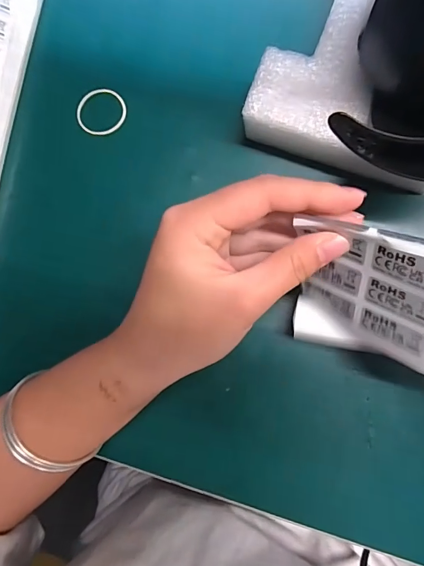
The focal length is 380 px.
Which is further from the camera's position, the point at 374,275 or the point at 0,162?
the point at 0,162

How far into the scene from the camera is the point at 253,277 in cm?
17.3

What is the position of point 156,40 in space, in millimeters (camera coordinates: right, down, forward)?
(-40, -174, 277)

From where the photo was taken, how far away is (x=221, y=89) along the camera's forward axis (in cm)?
26.6

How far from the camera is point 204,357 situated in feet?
0.60

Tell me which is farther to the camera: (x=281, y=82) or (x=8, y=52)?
(x=8, y=52)

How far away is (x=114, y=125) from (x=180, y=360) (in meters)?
0.19

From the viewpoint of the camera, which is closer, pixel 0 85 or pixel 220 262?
pixel 220 262

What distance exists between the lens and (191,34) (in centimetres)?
27.2

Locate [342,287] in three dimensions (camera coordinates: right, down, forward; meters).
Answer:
(0.065, 0.002, 0.192)

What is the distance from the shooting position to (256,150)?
26.3 cm

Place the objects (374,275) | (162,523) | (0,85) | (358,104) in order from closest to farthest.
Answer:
(374,275), (358,104), (162,523), (0,85)

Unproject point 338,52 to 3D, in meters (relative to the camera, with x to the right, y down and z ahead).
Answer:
(0.073, -0.132, 0.220)

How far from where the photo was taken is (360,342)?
208 millimetres

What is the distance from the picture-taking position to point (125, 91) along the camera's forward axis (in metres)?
0.28

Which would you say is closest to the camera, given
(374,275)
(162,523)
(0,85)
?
(374,275)

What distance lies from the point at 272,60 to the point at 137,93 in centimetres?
10.2

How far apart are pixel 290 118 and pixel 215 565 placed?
0.26m

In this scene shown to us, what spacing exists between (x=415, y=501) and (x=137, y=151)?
297 millimetres

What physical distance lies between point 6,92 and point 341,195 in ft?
0.84

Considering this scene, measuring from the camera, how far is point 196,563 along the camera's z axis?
21.5 cm

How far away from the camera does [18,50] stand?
0.928ft

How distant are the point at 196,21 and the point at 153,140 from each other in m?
0.09
